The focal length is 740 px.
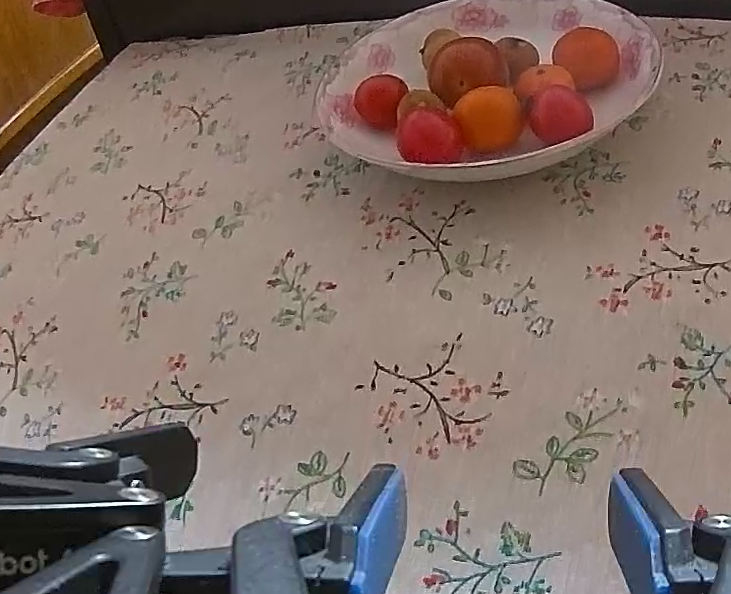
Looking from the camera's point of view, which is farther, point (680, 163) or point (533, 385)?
point (680, 163)

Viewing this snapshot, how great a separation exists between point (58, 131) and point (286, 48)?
0.588 feet

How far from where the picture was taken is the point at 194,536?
0.257 m

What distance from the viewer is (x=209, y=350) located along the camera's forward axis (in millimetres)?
322

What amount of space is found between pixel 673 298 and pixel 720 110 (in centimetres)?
13.8

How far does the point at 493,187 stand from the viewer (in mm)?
349

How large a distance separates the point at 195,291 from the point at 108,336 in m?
0.048

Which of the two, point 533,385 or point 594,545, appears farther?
point 533,385

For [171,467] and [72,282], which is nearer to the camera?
[171,467]

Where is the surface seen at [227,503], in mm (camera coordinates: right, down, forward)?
(-52, 74, 264)

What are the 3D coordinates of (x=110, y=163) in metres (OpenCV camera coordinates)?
(-0.167, -0.085, 0.460)

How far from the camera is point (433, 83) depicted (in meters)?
0.371

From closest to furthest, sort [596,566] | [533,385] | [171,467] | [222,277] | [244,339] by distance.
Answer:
1. [171,467]
2. [596,566]
3. [533,385]
4. [244,339]
5. [222,277]

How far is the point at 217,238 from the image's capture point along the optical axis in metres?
0.376

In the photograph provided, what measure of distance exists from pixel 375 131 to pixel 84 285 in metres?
0.174

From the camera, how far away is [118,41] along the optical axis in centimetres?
60.4

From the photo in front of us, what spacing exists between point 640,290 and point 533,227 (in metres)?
0.061

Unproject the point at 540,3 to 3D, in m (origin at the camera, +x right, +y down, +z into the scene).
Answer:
(0.100, -0.177, 0.416)

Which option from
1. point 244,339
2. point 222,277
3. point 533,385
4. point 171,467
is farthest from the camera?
point 222,277

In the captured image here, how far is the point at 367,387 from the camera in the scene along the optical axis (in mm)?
285

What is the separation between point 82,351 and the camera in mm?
342

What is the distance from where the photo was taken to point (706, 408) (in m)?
0.237

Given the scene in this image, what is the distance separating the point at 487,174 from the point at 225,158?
17.3cm
